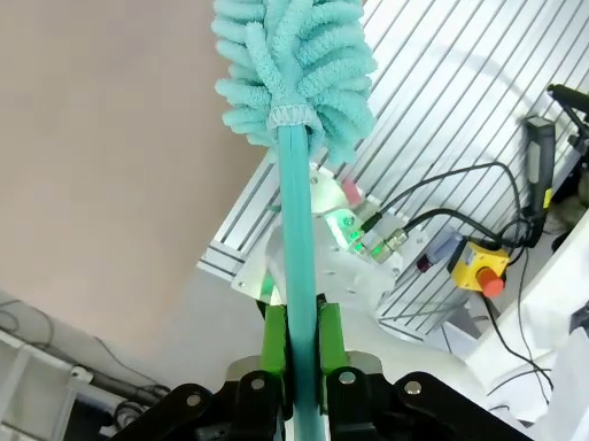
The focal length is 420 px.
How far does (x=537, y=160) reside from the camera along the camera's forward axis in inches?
22.76

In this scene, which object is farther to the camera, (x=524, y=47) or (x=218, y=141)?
(x=524, y=47)

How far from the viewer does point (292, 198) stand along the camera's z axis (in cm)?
13.2

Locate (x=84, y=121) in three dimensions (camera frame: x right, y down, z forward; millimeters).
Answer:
(-217, -102, 386)

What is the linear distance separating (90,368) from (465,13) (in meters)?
1.99

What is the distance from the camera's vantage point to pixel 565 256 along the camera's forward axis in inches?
23.18

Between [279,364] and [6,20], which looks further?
[6,20]

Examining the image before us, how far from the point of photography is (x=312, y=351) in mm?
130

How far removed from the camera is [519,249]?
0.68 m

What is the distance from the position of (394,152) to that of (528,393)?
1.972 ft

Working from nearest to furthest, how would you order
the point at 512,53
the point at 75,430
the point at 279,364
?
the point at 279,364 < the point at 512,53 < the point at 75,430

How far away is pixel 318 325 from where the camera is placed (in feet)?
0.44

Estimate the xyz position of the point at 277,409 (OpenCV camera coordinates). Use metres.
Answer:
(-0.004, 0.048, 0.098)

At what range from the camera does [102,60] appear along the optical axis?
35.8cm

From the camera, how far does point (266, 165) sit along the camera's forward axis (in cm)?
56.8

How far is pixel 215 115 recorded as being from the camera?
40.1cm

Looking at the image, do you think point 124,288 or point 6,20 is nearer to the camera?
point 6,20

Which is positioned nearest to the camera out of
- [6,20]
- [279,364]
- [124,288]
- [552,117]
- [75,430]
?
[279,364]

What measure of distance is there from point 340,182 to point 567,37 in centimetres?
44.9

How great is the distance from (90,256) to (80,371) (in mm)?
1576

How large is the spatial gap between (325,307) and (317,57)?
0.276 feet

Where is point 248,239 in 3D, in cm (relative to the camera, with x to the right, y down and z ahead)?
(-7.0, 2.9, 63.2)

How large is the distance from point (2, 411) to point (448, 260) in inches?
70.41
